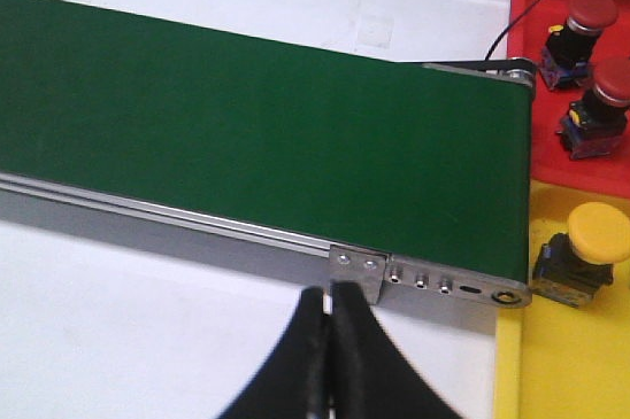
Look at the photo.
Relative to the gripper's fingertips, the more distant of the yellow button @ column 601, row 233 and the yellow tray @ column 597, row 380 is the yellow tray.
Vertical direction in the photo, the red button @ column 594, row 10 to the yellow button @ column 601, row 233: down.
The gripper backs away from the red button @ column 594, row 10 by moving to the left.
